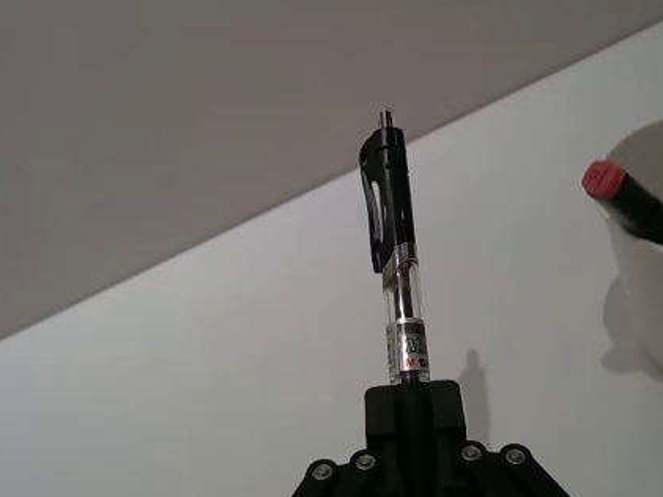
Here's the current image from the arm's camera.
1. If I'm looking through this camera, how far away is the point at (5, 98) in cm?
43.2 cm.
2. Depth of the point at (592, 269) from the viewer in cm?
36.5 cm.
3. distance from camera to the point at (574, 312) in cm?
35.4 cm.
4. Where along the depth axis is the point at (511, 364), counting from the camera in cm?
34.7 cm.
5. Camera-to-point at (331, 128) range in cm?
51.9 cm.
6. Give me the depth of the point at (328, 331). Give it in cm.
39.7 cm.
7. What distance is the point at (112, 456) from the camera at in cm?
39.0 cm.
